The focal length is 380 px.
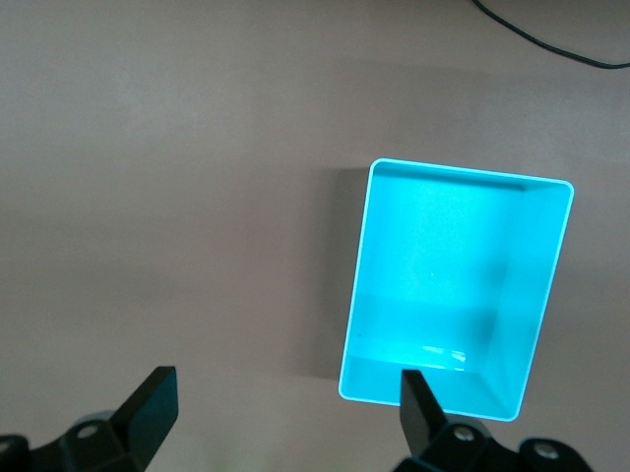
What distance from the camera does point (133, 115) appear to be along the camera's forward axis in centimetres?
53.6

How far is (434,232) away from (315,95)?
9.85 inches

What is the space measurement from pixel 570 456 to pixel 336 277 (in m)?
0.465

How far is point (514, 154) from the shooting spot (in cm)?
51.4

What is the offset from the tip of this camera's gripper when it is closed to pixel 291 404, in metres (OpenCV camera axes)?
(-0.029, 0.203, 0.433)

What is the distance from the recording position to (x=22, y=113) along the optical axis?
1.788ft

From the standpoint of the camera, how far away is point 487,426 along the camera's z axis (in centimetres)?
58.0

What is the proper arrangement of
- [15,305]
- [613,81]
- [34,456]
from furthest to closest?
[15,305], [613,81], [34,456]

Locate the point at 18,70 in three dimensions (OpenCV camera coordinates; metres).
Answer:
(-0.423, -0.237, 0.535)

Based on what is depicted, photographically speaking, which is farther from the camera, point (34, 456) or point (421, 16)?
point (421, 16)

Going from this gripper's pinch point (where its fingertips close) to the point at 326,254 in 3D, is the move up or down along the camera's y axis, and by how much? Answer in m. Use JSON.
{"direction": "up", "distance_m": 0.036}

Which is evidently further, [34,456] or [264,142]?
[264,142]

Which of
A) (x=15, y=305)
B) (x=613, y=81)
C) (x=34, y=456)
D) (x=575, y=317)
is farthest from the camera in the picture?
(x=15, y=305)

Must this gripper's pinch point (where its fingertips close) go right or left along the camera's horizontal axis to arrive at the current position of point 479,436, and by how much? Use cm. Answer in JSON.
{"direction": "right", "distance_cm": 5.5}

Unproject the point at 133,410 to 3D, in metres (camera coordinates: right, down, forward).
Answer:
(-0.057, 0.054, 0.117)

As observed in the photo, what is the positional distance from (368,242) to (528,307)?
21.8 cm

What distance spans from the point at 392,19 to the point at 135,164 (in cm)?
40.7

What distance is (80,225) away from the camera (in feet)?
1.866

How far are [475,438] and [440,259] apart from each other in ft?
1.504

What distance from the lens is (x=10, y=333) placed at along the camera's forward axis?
0.608 meters

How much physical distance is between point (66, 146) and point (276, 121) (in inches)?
12.22

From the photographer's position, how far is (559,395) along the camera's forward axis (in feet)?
1.859

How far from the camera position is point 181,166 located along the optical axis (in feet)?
1.784

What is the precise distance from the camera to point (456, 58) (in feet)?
1.633

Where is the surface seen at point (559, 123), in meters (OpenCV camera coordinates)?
(0.323, -0.152, 0.503)

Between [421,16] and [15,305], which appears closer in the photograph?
[421,16]

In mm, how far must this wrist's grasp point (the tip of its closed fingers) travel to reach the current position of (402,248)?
402
